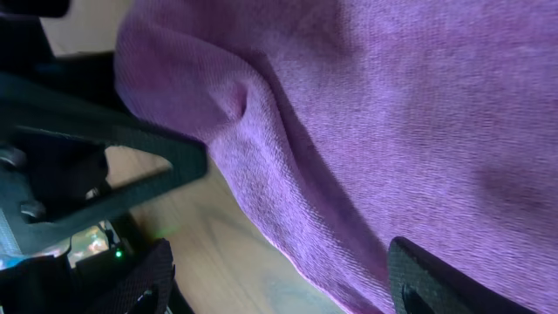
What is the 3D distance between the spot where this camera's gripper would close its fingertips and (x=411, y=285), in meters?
0.042

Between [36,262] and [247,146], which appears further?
[36,262]

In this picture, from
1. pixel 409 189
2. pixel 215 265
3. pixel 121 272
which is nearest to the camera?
pixel 121 272

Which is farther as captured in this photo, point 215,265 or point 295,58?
point 215,265

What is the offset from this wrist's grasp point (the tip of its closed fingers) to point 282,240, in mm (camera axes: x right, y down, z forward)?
(4, 16, 74)

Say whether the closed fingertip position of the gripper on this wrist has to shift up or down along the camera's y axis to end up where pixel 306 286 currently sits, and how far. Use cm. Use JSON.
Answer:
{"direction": "down", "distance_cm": 5.1}

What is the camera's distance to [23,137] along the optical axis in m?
0.101

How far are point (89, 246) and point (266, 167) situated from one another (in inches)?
16.44

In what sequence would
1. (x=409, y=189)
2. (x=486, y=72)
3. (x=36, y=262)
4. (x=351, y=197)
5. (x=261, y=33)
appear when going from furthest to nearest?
(x=36, y=262)
(x=261, y=33)
(x=351, y=197)
(x=409, y=189)
(x=486, y=72)

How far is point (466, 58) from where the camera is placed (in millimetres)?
97

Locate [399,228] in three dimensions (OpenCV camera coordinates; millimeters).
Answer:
(55, 33, 127)

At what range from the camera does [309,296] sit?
18.5 centimetres

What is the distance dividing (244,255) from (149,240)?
0.247m

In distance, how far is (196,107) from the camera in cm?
16.9

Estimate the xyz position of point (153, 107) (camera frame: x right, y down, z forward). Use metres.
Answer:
(-0.070, -0.027, 0.160)

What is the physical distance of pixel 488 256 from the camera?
10.5 centimetres

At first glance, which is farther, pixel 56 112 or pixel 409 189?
pixel 409 189

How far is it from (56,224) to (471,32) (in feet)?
0.539

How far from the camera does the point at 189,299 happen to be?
1.141ft

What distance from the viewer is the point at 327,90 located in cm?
13.8

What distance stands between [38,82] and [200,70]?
7.6 cm

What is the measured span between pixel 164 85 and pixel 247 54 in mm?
52

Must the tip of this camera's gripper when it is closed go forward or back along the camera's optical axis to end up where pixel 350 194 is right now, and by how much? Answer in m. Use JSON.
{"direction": "forward", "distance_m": 0.047}

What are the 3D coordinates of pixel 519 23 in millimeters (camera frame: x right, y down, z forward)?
(74, -40, 86)

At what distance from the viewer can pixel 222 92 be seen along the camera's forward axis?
16.9 centimetres

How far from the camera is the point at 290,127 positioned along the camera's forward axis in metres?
0.160

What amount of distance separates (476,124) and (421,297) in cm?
6.3
